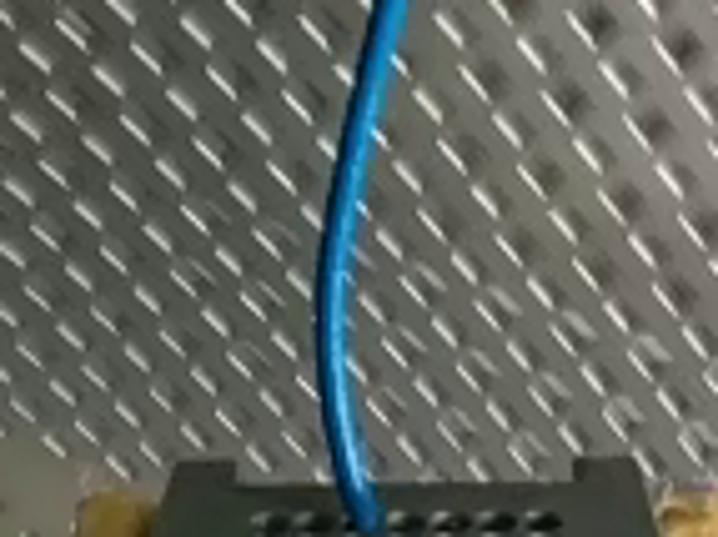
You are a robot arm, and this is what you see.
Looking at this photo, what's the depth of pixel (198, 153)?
38.4cm

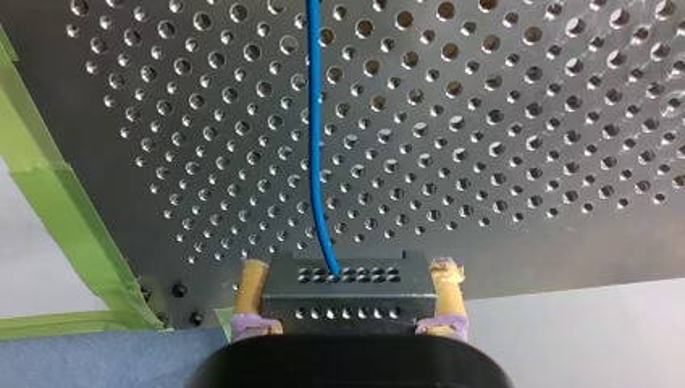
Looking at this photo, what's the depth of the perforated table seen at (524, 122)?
26.8cm

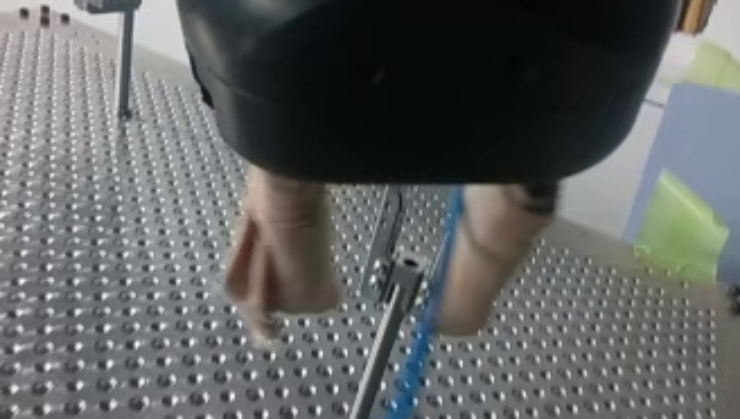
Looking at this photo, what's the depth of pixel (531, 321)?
46.7cm

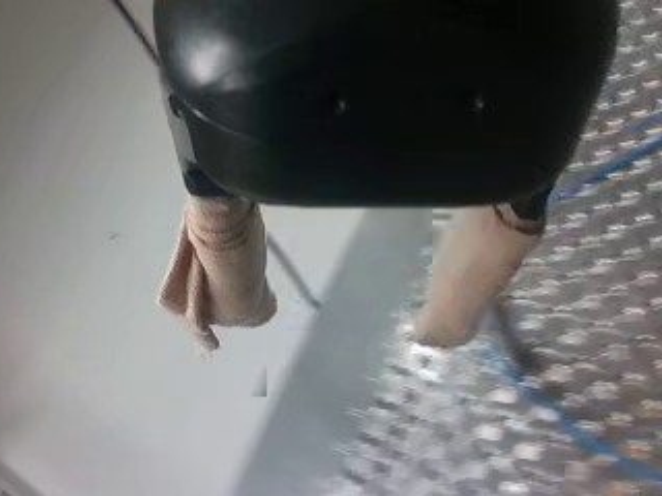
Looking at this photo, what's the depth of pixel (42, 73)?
176.3cm

